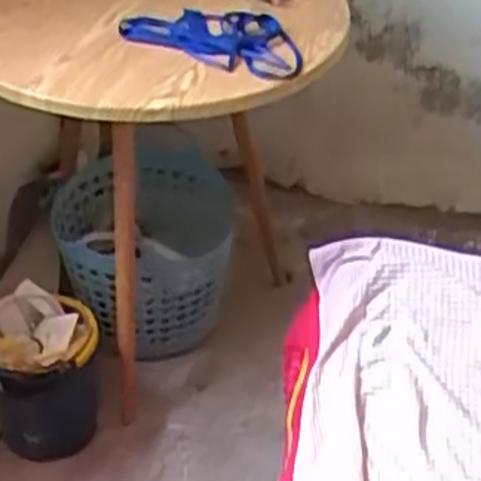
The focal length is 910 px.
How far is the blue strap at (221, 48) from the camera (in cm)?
142.6
